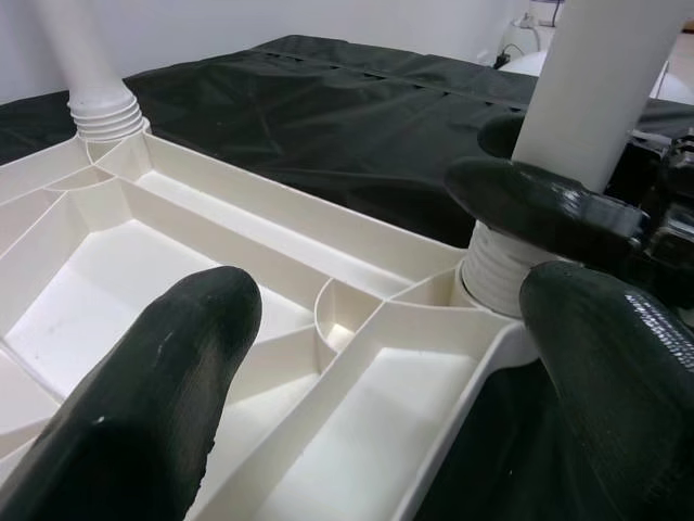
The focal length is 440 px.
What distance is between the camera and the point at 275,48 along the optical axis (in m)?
0.60

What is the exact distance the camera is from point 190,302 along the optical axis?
0.07m

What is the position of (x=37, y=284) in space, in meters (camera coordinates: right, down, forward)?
(-0.173, 0.013, 0.239)

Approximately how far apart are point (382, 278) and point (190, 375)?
0.596ft

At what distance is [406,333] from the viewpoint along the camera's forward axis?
7.45 inches

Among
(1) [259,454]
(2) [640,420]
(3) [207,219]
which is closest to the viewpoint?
(2) [640,420]

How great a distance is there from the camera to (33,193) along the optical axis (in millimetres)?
271

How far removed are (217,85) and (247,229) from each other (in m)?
0.28

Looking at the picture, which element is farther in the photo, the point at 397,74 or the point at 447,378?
the point at 397,74

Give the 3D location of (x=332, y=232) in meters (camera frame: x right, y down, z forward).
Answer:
(-0.011, -0.016, 0.261)

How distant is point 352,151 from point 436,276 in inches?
6.94

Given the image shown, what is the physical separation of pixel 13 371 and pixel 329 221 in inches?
6.65

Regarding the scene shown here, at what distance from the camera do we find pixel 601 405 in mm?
69

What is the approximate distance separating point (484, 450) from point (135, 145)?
0.31m

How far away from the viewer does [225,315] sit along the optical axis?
0.261 ft

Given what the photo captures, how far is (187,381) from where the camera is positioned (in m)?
0.06

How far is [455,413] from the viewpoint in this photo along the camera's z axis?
6.18 inches

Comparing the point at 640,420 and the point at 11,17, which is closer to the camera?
the point at 640,420

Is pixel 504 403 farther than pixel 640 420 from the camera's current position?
Yes

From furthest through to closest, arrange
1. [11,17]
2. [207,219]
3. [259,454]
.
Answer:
[11,17]
[207,219]
[259,454]

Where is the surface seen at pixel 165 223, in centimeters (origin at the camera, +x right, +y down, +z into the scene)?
(-11.5, -2.3, 27.1)

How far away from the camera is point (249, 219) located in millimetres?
288

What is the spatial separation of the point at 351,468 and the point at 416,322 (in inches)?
2.49
